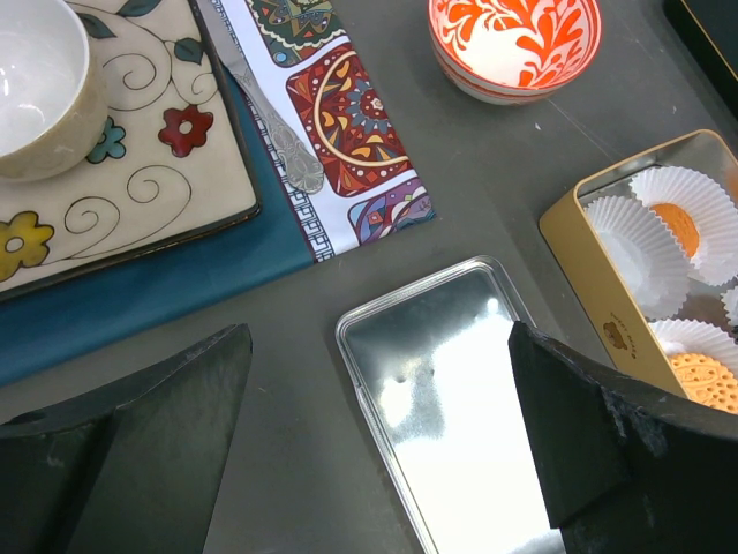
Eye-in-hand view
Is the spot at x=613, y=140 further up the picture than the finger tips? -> yes
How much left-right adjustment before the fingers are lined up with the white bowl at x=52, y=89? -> left: 0.214 meters
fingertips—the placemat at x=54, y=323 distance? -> about 0.232 meters
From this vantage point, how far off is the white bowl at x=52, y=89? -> about 0.291 meters
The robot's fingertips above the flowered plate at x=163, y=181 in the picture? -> no
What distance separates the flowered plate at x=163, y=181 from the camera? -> about 0.292 meters
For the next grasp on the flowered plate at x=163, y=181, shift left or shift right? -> left
